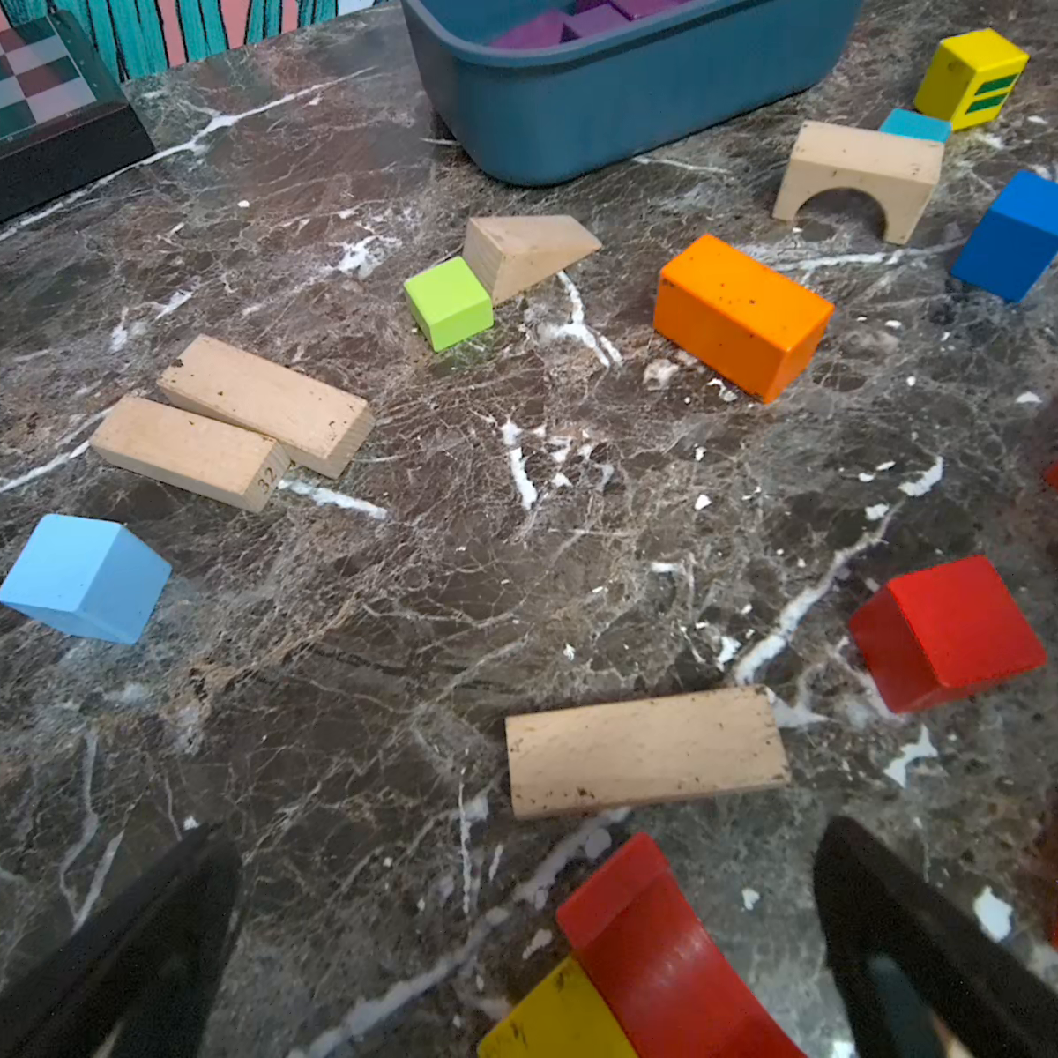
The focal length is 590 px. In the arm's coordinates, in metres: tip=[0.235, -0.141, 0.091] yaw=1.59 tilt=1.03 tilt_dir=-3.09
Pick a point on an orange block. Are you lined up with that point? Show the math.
Orange block: at (740, 317)
Spot straight below the gripper: (541, 874)
Gap right in the image ≈ 0.077 m
Gap up in the image ≈ 0.164 m
Image right, in the arm's axes = (cos(yaw), sin(yaw)) = (cos(1.59), sin(1.59)) = (-0.019, 1.000)
Image up, in the arm's axes = (-sin(yaw), cos(yaw)) = (-1.000, -0.019)
Move = gap right · image right + gap up · image up = 0.077 · (-0.019, 1.000) + 0.164 · (-1.000, -0.019) = (-0.165, 0.074) m
New position = tip + move = (0.235, -0.141) + (-0.165, 0.074) = (0.070, -0.067) m
Length of the move = √((-0.165)² + 0.074²) = 0.181 m
Lined up (within 0.02 m)? 0.181 ≥ 0.02, so no
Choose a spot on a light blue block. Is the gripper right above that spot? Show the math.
Light blue block: at (87, 578)
Spot straight below the gripper: (541, 874)
Gap right in the image ≈ -0.138 m
Gap up in the image ≈ 0.074 m
Image right, in the arm's axes = (cos(yaw), sin(yaw)) = (cos(1.59), sin(1.59)) = (-0.019, 1.000)
Image up, in the arm's axes = (-sin(yaw), cos(yaw)) = (-1.000, -0.019)
Move = gap right · image right + gap up · image up = -0.138 · (-0.019, 1.000) + 0.074 · (-1.000, -0.019) = (-0.071, -0.139) m
New position = tip + move = (0.235, -0.141) + (-0.071, -0.139) = (0.164, -0.280) m
Length of the move = √((-0.071)² + (-0.139)²) = 0.156 m
Lined up (within 0.02 m)? 0.156 ≥ 0.02, so no
